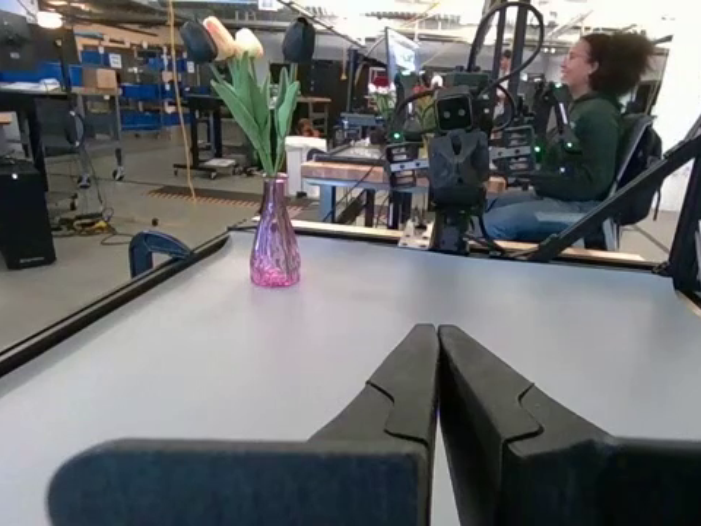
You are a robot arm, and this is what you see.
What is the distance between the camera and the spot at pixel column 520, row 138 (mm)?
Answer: 650 millimeters
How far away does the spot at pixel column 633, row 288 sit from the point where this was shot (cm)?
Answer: 65.5 centimeters
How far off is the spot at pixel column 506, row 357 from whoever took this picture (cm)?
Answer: 47.5 centimeters
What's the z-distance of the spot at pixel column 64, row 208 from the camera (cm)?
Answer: 413.2 centimeters
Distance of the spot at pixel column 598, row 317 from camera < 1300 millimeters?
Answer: yep
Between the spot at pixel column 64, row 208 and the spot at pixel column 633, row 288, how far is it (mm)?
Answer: 4464 millimeters
